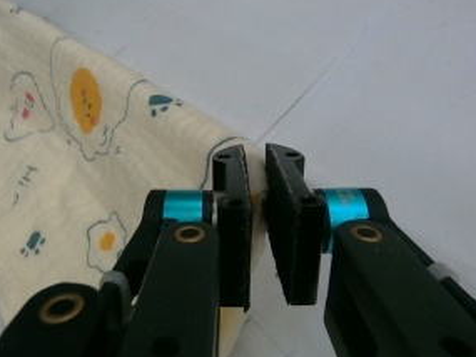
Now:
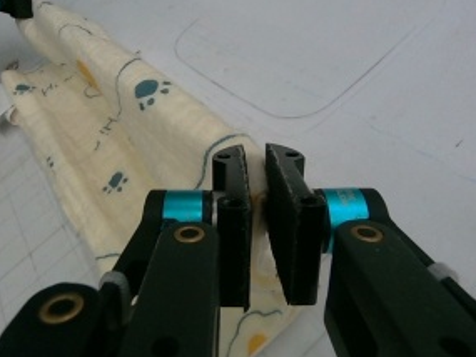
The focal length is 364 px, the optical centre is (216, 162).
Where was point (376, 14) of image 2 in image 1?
[298, 42]
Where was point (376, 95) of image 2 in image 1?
[296, 137]
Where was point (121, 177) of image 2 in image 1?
[38, 237]
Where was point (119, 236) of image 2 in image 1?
hidden
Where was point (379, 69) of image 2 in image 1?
[300, 106]
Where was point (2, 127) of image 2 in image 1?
out of view
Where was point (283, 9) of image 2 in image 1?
[207, 35]
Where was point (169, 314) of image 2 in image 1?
on the gripper
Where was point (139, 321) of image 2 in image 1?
on the gripper
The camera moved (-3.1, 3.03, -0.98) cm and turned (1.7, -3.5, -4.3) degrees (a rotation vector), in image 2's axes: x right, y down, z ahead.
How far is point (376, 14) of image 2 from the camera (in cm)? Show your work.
Match in image 1: (298, 42)
Lens distortion: small
Without the rotation = (298, 42) rotated by (-1.7, 3.5, 4.3) degrees = (329, 59)
Disparity in x = 329 − 376 = -47 px
Pixels from centre = 329 − 216 = 113 px
Depth = (focal length × move right − pixels from centre × move ahead) / disparity = (364 × (-3.1) − 113 × (-0.98)) / (-47) = (-1128.4 − (-110.74)) / (-47) = -1017.66 / (-47) = 21.7 cm
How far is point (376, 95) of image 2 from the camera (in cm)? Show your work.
Match in image 1: (296, 137)
Lens distortion: small
Without the rotation = (296, 137) rotated by (-1.7, 3.5, 4.3) degrees = (321, 155)
Disparity in y = 155 − 95 = 60 px
Pixels from centre = 155 − 162 = -7 px
Depth = (focal length × move down − pixels from centre × move ahead) / disparity = (364 × 3.03 − (-7) × (-0.98)) / 60 = (1102.92 − 6.86) / 60 = 1096.06 / 60 = 18.3 cm
